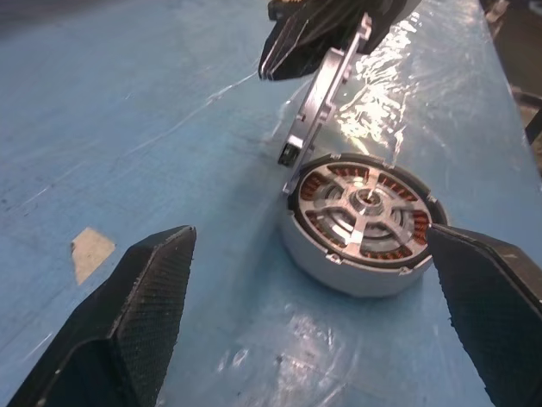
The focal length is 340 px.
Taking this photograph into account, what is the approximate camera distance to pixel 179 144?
0.873ft

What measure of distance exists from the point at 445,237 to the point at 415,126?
260mm

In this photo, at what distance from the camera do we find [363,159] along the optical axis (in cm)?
22.3

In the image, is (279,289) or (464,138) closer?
(279,289)

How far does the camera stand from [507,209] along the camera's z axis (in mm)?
245

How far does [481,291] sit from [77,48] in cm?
44.1

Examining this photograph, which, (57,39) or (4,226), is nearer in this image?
(4,226)

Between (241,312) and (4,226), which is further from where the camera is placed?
(4,226)

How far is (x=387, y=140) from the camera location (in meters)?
0.295

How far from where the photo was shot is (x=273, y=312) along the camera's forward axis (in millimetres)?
172

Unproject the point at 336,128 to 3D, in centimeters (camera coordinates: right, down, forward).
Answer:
(5.9, -6.7, 30.3)

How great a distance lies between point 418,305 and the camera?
182 mm

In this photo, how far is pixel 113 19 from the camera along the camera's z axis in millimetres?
447

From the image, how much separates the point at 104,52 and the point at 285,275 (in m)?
0.338

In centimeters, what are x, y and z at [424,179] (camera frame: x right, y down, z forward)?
(11.9, -1.8, 26.1)

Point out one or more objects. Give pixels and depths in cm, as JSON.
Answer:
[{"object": "spoked rotor", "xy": [358, 208], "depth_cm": 19.0}]

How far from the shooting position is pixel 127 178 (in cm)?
23.4

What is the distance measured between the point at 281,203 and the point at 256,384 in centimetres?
11.5
